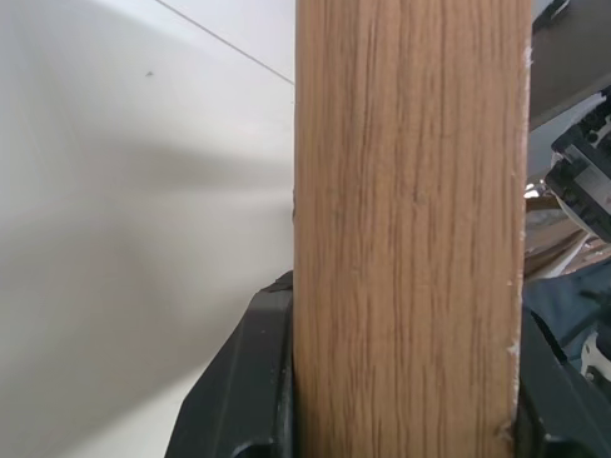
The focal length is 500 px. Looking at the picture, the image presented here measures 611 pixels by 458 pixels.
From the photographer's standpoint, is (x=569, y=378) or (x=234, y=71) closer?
(x=569, y=378)

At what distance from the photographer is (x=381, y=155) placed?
0.063m

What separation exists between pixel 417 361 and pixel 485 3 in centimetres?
4.6

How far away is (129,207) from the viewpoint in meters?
0.199

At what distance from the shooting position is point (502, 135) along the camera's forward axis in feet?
0.203

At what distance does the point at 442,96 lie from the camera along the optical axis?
6.2 centimetres

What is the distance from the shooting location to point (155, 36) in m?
0.279

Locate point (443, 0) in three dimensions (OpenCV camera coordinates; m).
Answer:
(0.018, -0.029, 0.063)

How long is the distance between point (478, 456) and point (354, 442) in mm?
16

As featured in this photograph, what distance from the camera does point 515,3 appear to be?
0.204 feet

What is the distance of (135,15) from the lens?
0.890 ft

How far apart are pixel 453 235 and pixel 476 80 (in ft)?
0.065

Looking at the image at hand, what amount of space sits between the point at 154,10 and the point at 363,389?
0.943ft

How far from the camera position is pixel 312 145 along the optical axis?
6.8cm

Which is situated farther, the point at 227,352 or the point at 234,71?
the point at 234,71

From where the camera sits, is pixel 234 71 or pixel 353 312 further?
pixel 234 71

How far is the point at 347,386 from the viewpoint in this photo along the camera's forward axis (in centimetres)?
6.3

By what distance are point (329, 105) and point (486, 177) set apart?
22mm

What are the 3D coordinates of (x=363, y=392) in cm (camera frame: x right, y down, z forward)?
(0.7, 2.1, 6.2)

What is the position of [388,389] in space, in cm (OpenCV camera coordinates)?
(1.1, 2.0, 6.2)

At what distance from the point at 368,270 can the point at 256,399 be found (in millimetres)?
22
